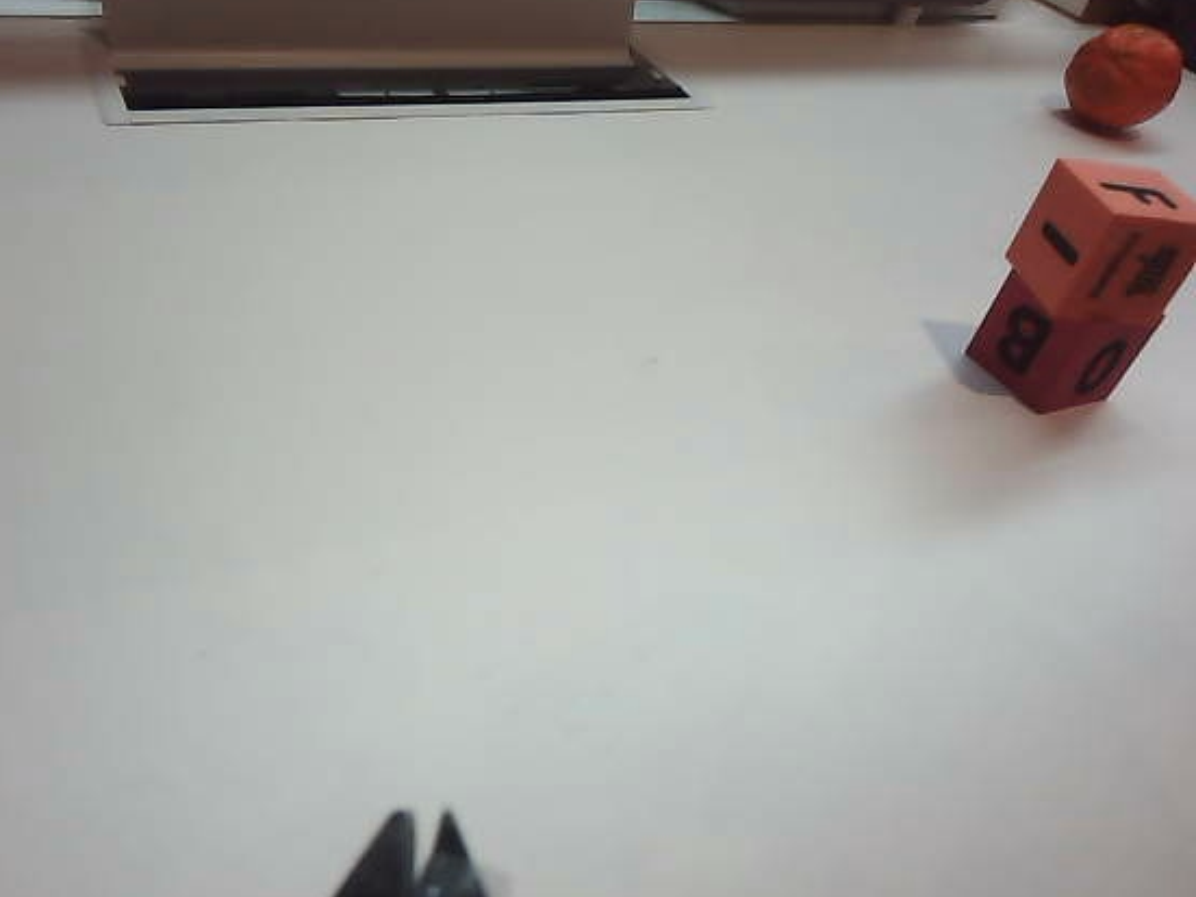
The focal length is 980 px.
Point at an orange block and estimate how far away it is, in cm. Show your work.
Location: (1101, 248)
Opposite edges: (1096, 318), (1110, 162)
Apparent span = sqrt((1110 - 1096)**2 + (318 - 162)**2) = 157 px
Actual span ~ 6.9 cm
Distance = focal length * actual span / apparent span = 980 * 6.9 / 157 = 43.1 cm
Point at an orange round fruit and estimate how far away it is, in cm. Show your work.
Location: (1125, 72)
Opposite edges: (1124, 24), (1124, 127)
Apparent span = 127 - 24 = 103 px
Actual span ~ 7.5 cm
Distance = focal length * actual span / apparent span = 980 * 7.5 / 103 = 71.4 cm
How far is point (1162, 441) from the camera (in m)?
0.466
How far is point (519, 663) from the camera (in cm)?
31.4
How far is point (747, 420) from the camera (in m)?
0.428
